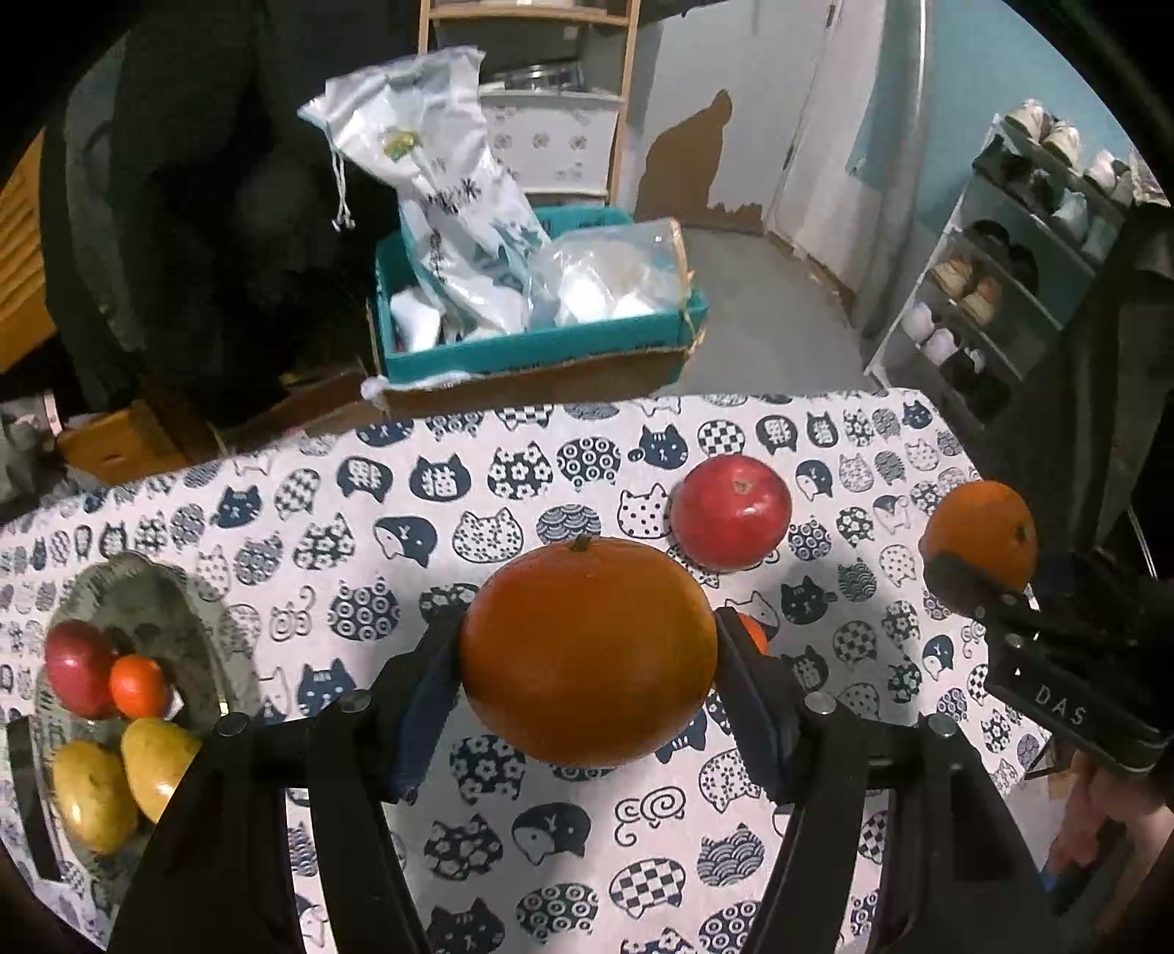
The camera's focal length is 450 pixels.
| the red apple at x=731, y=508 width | 7.3 centimeters |
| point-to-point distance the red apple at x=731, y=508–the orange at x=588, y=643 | 17.9 centimeters |
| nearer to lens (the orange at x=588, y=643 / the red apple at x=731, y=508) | the orange |
